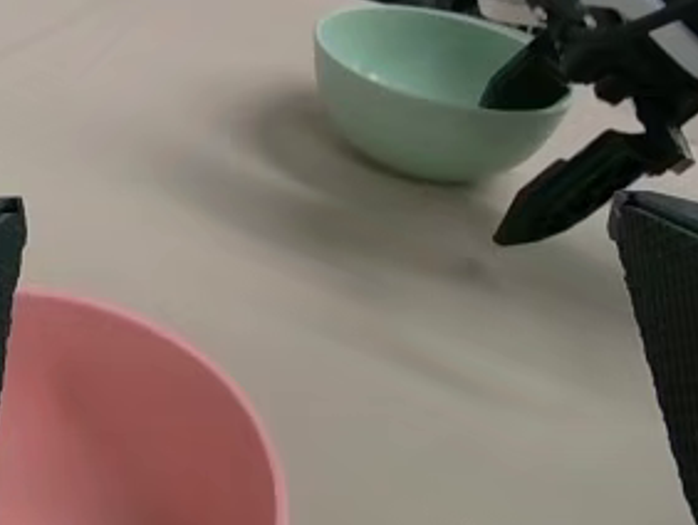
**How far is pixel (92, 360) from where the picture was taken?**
271 millimetres.

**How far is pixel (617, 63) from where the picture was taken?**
395 millimetres.

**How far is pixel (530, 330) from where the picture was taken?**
411 millimetres.

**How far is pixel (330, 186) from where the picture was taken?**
477 millimetres.

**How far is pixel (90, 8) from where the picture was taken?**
636 millimetres.

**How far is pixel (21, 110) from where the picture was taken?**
487 millimetres.

